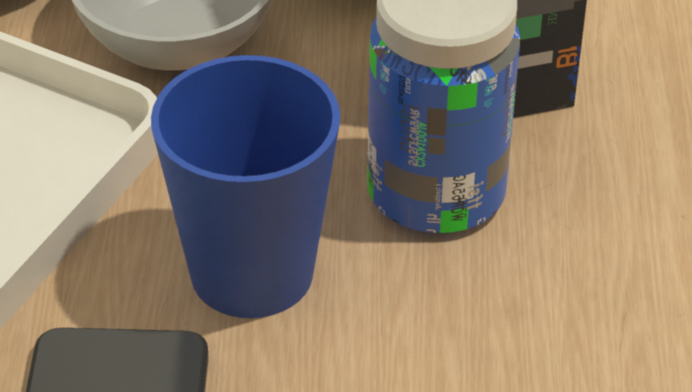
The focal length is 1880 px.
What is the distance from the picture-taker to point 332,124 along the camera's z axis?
0.73 meters

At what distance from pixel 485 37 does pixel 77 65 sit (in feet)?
0.70

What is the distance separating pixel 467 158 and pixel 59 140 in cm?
19.3

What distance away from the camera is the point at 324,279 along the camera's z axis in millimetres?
789

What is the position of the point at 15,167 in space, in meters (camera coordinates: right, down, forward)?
(-0.146, -0.012, 0.833)

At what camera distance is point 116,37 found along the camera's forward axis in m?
0.85

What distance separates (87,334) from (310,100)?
0.13 m

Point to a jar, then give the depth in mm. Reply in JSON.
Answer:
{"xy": [441, 110], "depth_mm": 753}

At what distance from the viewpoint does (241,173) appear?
0.79 m

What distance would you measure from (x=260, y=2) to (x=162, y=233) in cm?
12.3

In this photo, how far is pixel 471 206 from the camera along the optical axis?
79.4cm

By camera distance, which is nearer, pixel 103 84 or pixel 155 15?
pixel 103 84

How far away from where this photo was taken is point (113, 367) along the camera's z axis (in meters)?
0.74

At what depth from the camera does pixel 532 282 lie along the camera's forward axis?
0.79m

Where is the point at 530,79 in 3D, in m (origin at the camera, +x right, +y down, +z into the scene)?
(0.083, -0.052, 0.848)

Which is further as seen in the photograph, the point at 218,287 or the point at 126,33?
the point at 126,33

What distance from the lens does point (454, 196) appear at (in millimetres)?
787

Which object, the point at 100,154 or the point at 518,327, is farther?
the point at 100,154
